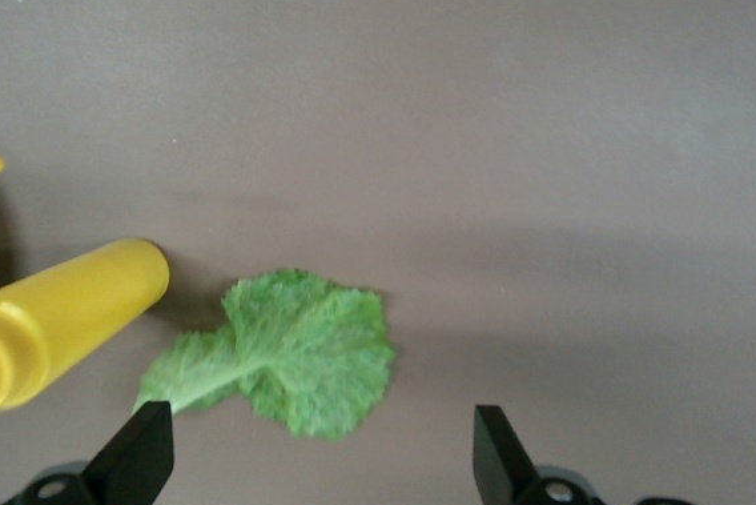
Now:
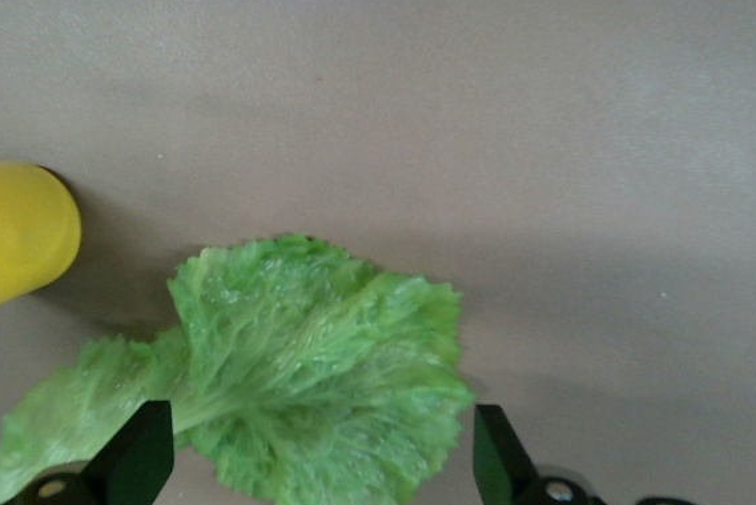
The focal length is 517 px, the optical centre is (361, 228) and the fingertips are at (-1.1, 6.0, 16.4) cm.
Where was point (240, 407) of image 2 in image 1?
[264, 366]
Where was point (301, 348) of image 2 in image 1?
[295, 331]
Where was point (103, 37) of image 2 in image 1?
[175, 168]
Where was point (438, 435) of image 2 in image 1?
[377, 376]
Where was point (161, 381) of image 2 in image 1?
[221, 353]
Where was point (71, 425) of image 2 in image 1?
[175, 379]
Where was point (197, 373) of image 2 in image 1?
[240, 348]
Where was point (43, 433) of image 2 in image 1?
[162, 383]
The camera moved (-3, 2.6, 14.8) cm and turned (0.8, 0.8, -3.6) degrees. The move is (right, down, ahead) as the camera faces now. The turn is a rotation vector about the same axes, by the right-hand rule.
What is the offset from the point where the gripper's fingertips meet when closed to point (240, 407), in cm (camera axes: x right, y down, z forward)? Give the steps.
In image 1: (264, 366)
Lens distortion: small
Without the rotation = (264, 366) rotated by (-0.8, -0.8, 3.6) degrees = (247, 368)
Parallax in y = 368 - 407 = -39 px
Pixels from centre = 368 - 228 = 140 px
Depth = (focal length * move down - pixels from centre * move ahead) / parallax = (517 * 2.6 - 140 * 14.8) / (-39) = (1344.2 - 2072) / (-39) = -727.8 / (-39) = 18.7 cm
Right of the camera = (x - centre x) * depth / focal length = (240 - 361) * 18.7 / 517 = -4.4 cm
Down from the camera = (y - centre y) * depth / focal length = (407 - 228) * 18.7 / 517 = 6.5 cm
From the fingertips = (right, down, depth) - fingertips = (-4.4, 6.5, 18.7) - (-1.1, 6.0, 16.4) = (-3.3, 0.5, 2.3) cm
If I closed now, would that point be between the fingertips? no
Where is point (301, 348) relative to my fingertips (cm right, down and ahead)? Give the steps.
In image 1: (295, 331)
Lens distortion: small
Without the rotation = (295, 331) rotated by (-0.8, -0.8, 3.6) degrees = (281, 334)
Parallax in x = 281 - 301 = -20 px
Pixels from centre = 281 - 361 = -80 px
Depth = (focal length * move right - pixels from centre * move ahead) / parallax = (517 * (-3) - (-80) * 14.8) / (-20) = (-1551 - (-1184)) / (-20) = -367 / (-20) = 18.4 cm
Right of the camera = (x - centre x) * depth / focal length = (301 - 361) * 18.4 / 517 = -2.1 cm
Down from the camera = (y - centre y) * depth / focal length = (348 - 228) * 18.4 / 517 = 4.3 cm
From the fingertips = (right, down, depth) - fingertips = (-2.1, 4.3, 18.4) - (-1.1, 6.0, 16.4) = (-1.0, -1.7, 2.0) cm
If I closed now, would that point be between the fingertips? no
